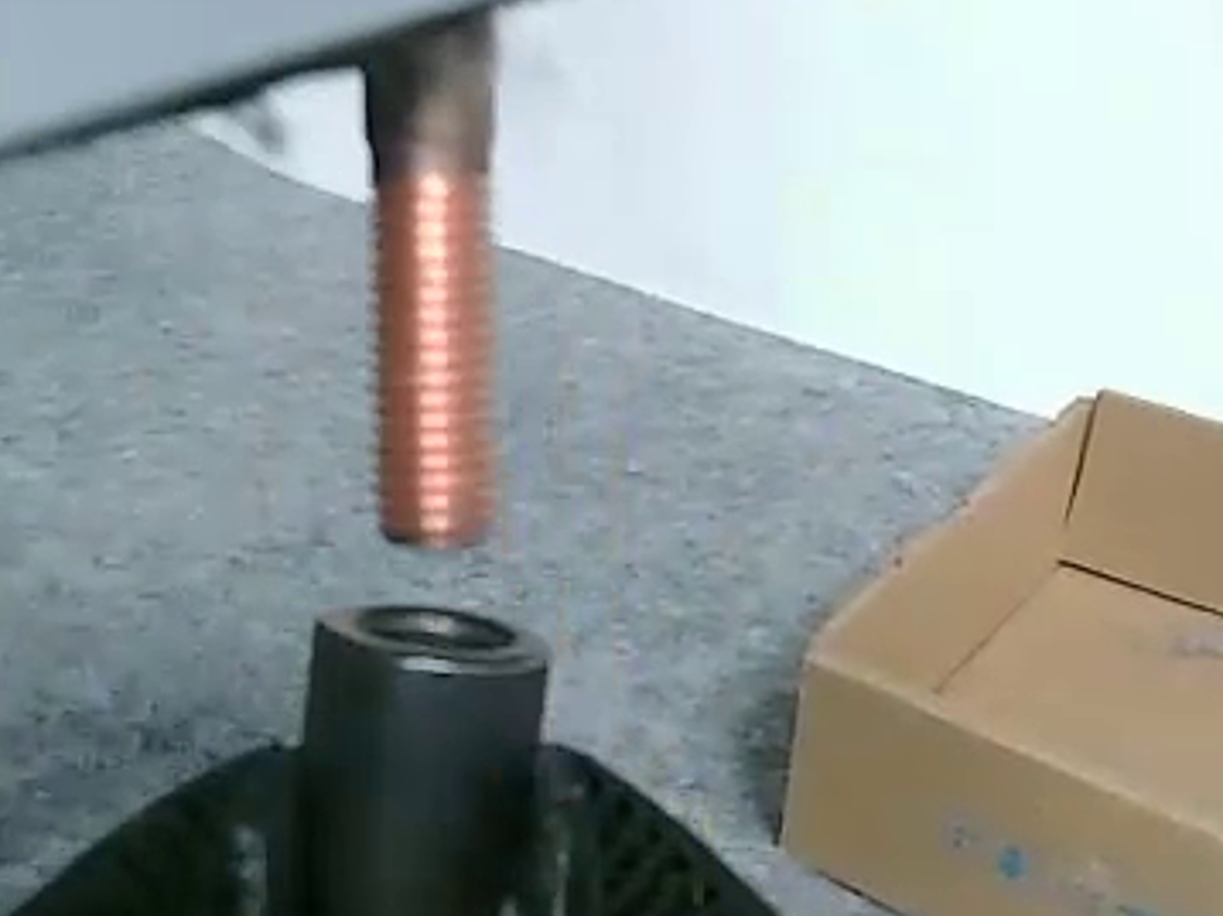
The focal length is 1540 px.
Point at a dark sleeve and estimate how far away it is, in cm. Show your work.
Position in the image: (404, 736)
Opposite edges: (261, 857), (565, 857)
Apparent size = 565 - 261 = 304 px
Real size ~ 2.4 cm
Distance = focal length * real size / apparent size = 1540 * 2.4 / 304 = 12.2 cm
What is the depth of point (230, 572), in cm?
39.2
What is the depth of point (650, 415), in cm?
47.5
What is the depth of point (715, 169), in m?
0.537
